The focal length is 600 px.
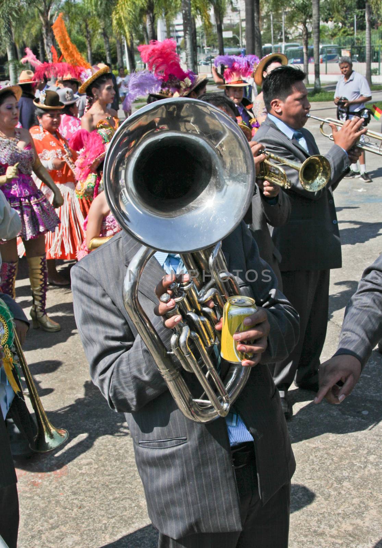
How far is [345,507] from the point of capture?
293 cm

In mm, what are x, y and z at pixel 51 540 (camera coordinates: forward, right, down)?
(2848, -660, 1268)

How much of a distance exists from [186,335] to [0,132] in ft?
13.2

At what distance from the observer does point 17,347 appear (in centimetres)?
287

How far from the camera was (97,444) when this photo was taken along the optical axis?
11.9 feet

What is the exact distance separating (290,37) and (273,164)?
82.3 m

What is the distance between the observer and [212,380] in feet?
5.80

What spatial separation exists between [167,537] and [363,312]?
3.19 ft

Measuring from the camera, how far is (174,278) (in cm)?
165

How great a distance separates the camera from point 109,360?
6.12 ft

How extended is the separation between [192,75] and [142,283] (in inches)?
195

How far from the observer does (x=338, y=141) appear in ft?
12.4

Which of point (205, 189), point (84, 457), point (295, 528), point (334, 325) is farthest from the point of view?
point (334, 325)

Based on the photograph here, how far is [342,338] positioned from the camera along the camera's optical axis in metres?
2.02

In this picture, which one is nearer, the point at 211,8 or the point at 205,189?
the point at 205,189

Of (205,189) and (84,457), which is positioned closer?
(205,189)

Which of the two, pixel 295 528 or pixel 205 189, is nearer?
pixel 205 189

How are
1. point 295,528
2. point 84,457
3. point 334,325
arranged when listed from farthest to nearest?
point 334,325 → point 84,457 → point 295,528

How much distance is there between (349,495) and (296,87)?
7.77 ft

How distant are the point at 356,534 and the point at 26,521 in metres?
1.60

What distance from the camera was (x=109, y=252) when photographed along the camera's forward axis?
1.90 meters

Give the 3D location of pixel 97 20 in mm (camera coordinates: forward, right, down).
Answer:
(36656, -5717, -15527)

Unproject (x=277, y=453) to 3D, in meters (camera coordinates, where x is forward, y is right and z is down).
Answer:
(1.89, 0.27, 0.57)
